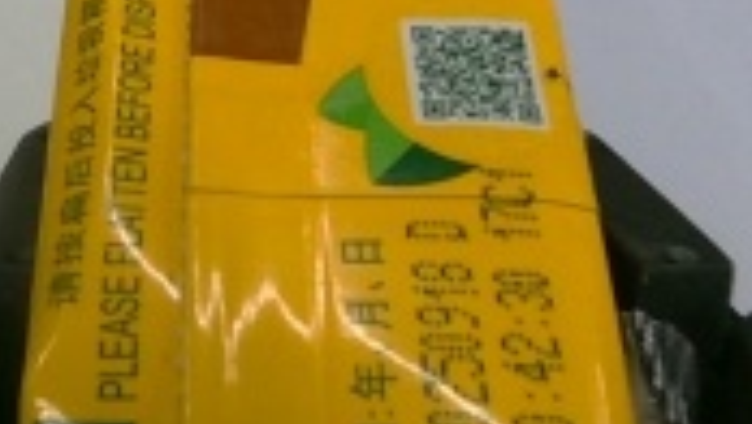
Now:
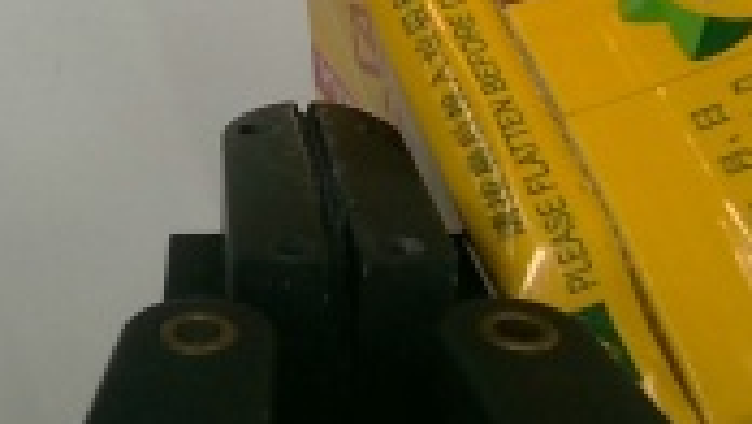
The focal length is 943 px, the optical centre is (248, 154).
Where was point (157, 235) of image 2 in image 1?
hidden
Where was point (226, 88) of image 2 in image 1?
hidden
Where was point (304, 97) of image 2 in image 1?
hidden
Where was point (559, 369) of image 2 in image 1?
on the gripper
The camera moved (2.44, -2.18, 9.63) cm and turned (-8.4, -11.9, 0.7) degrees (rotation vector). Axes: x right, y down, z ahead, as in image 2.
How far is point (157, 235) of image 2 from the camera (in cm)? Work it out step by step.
Same point in image 1: hidden, so can't triangulate
Depth ≈ 19.1 cm
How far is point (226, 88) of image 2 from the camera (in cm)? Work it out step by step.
Same point in image 1: hidden, so can't triangulate
Depth ≈ 19.9 cm
